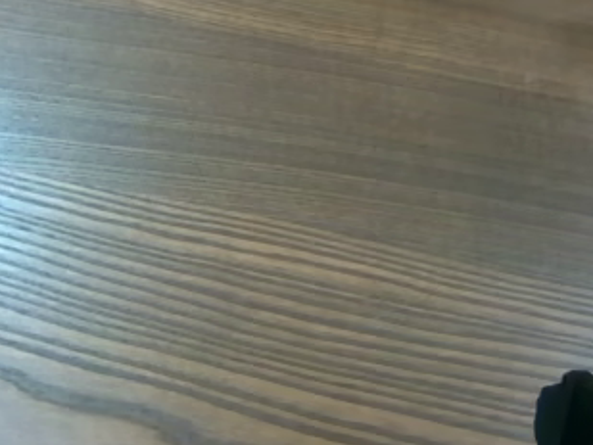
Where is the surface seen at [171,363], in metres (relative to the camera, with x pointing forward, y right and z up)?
(0.350, -0.070, -0.079)

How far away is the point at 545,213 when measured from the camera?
0.404 meters

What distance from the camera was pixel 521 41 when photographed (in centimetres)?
42.9

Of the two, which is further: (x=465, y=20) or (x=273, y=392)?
(x=465, y=20)

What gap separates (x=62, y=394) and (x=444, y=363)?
0.712 ft

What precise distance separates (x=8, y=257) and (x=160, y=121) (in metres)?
0.119

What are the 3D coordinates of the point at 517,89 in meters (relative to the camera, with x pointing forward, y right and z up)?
(0.420, 0.146, 0.089)

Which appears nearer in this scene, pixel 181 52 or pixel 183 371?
pixel 183 371

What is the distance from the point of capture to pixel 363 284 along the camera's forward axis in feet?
1.236

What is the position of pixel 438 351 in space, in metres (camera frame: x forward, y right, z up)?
(0.375, 0.082, -0.075)

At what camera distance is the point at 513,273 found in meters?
0.392

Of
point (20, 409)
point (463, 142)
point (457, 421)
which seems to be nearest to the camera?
point (20, 409)

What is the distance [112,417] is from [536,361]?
24.7cm

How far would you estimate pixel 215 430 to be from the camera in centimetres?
34.7

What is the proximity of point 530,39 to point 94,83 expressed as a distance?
0.293 metres

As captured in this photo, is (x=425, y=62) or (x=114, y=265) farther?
(x=425, y=62)

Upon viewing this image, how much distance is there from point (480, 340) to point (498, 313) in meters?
0.020

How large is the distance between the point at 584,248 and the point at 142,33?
31.1cm

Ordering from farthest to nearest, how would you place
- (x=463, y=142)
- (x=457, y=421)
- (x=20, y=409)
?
(x=463, y=142)
(x=457, y=421)
(x=20, y=409)

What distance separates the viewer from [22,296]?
13.59 inches

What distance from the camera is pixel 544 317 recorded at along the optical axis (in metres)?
0.389

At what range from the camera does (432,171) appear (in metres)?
0.399

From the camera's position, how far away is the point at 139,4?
0.392 meters
